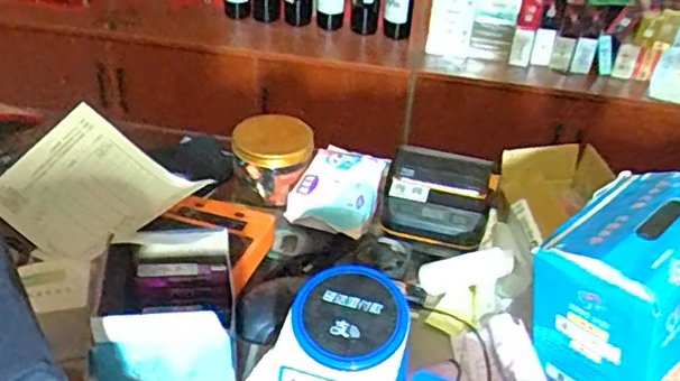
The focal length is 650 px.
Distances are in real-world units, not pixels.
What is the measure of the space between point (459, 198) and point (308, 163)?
16.1 centimetres

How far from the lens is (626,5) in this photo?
1488 mm

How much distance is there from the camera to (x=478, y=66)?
5.448ft

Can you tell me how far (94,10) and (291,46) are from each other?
504mm

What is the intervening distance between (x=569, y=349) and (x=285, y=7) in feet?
4.51

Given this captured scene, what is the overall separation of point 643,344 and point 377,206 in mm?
303

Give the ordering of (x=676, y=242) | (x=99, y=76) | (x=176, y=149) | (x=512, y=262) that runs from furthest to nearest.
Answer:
(x=99, y=76) → (x=176, y=149) → (x=512, y=262) → (x=676, y=242)

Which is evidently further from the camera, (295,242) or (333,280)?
(295,242)

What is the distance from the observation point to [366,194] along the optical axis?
645 millimetres

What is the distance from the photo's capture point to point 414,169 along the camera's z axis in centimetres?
66.1

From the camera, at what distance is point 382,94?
5.308ft

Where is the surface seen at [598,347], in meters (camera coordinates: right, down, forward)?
(0.171, 0.104, 0.433)

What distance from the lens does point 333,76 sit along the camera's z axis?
1562mm

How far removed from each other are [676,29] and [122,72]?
138.9 cm

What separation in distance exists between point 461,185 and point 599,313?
24.4 centimetres

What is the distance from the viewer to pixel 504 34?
159.2 centimetres

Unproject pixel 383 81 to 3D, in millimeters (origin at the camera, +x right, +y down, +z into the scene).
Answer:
(105, -266, 1587)

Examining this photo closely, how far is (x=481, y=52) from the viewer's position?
1.64 metres

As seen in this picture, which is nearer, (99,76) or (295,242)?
(295,242)

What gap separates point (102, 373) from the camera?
39.8 centimetres

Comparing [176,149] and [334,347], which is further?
[176,149]

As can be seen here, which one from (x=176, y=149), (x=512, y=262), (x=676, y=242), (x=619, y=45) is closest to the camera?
(x=676, y=242)

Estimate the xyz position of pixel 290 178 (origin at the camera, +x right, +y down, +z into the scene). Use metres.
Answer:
(-0.052, -0.012, 0.682)
